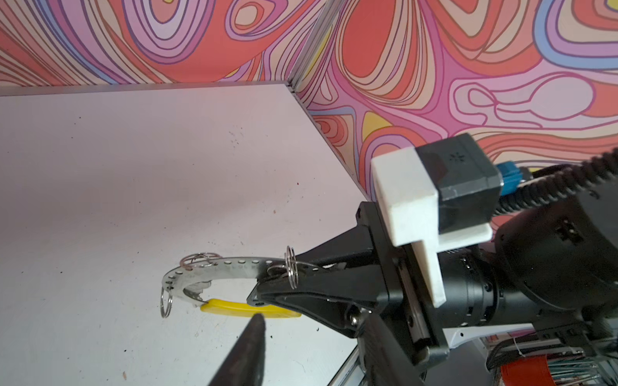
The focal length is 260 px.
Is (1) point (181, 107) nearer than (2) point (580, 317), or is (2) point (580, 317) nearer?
(2) point (580, 317)

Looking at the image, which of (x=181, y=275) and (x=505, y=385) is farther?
(x=505, y=385)

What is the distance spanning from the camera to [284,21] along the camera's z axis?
0.742m

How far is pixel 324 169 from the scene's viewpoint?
78.6 centimetres

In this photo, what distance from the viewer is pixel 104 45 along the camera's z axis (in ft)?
1.736

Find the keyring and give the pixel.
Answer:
(230,266)

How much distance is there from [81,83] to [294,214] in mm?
530

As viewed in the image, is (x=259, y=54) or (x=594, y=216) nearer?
(x=594, y=216)

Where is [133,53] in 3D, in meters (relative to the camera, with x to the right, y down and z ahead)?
(-0.387, -0.289, 0.572)

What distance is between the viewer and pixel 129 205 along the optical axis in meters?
0.475

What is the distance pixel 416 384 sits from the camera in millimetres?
65

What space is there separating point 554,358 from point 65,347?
3.199 ft

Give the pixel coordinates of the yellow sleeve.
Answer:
(248,311)

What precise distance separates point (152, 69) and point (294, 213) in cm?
47.5

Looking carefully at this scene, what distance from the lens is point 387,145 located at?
31.34 inches

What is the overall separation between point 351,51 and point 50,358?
0.880 metres

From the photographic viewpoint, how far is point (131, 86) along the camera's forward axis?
61.5 centimetres

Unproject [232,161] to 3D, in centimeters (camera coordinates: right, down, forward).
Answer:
(-18.4, -7.2, 63.5)

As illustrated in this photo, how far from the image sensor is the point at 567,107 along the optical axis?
504 millimetres
